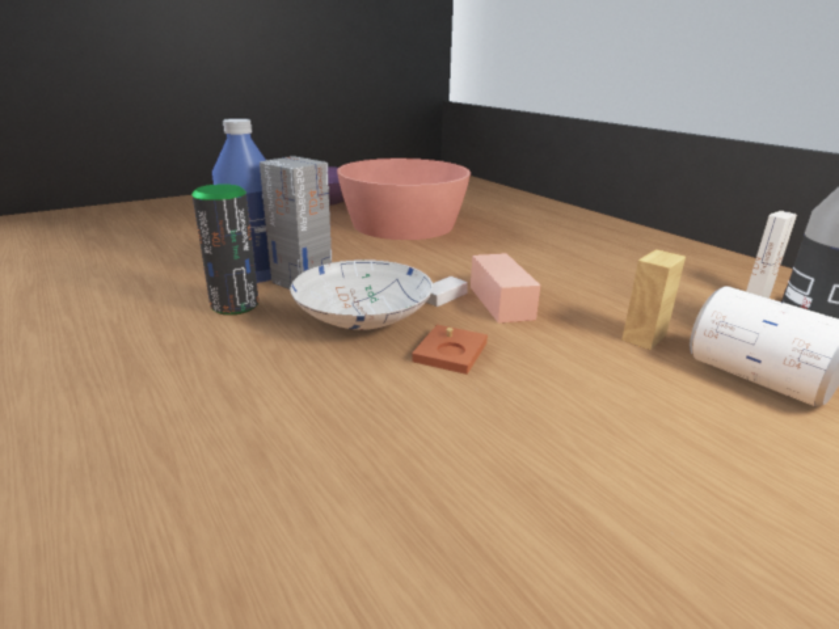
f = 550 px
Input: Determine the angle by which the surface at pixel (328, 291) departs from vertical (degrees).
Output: 54 deg
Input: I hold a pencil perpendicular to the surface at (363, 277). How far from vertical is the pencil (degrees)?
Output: 43 deg
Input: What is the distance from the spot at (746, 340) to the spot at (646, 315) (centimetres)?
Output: 9.3 cm
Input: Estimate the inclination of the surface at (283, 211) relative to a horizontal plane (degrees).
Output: 90 deg
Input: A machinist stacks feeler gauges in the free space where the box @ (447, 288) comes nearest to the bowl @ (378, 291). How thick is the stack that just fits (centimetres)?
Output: 1.8 cm
